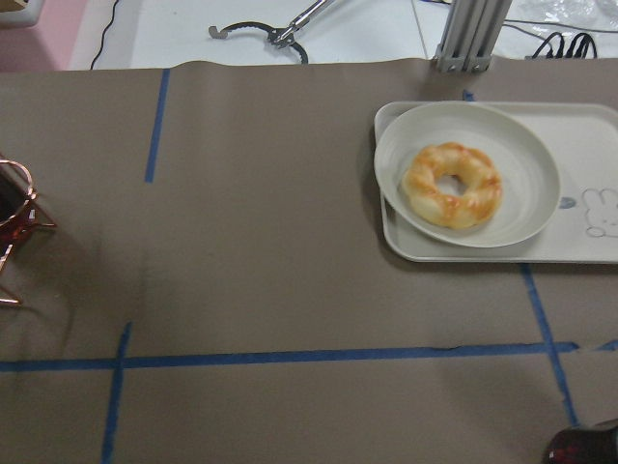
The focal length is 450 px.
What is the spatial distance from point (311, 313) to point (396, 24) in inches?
22.25

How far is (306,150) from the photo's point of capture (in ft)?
1.689

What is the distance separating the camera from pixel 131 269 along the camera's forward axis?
1.494 ft

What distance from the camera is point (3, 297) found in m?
0.449

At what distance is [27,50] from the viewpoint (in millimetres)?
712

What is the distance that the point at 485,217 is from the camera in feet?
1.499

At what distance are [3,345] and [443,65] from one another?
1.883 ft

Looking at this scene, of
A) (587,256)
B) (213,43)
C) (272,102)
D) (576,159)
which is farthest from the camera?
(213,43)

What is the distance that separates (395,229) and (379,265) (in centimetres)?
4.3

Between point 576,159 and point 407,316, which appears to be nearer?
point 407,316

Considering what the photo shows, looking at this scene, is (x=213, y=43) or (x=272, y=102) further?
(x=213, y=43)

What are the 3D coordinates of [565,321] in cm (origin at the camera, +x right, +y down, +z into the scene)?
(23.6, 8.0, 41.4)

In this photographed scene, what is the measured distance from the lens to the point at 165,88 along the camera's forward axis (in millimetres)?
569

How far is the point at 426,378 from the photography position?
397 mm

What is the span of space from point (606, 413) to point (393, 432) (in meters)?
0.181

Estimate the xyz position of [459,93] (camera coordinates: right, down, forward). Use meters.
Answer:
(0.180, -0.170, 0.541)

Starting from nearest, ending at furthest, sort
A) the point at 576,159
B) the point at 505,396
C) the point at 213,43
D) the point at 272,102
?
the point at 505,396
the point at 576,159
the point at 272,102
the point at 213,43

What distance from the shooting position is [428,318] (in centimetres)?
42.1

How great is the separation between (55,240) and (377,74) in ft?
1.372

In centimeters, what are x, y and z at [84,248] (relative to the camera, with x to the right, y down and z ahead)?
(-23.5, 1.5, 46.9)

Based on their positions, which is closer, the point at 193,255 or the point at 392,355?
the point at 392,355

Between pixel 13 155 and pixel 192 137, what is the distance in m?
0.216

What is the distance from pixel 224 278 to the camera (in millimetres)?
447
